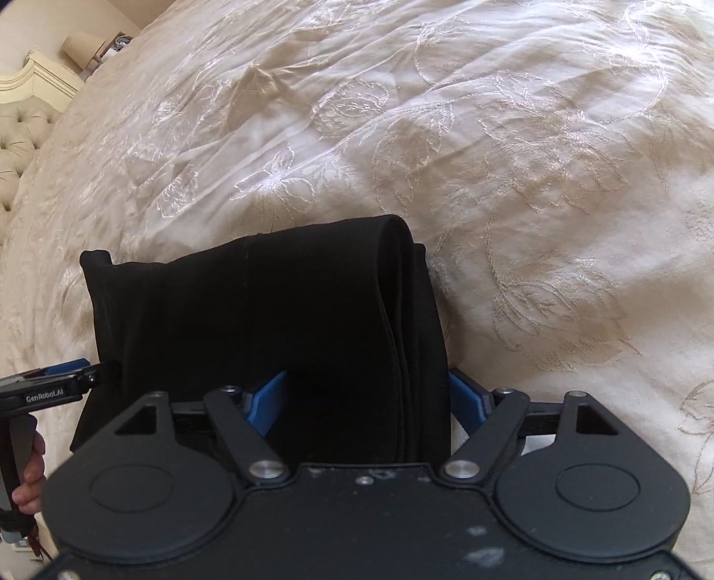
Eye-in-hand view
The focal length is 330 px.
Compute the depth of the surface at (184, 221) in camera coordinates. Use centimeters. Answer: 22.2 cm
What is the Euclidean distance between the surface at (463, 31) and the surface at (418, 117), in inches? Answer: 3.6 in
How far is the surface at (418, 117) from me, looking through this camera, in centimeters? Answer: 16.1 cm
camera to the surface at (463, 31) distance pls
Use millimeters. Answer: 166 mm
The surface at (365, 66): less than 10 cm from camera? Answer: no
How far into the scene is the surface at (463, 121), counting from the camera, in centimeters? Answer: 15.0 cm
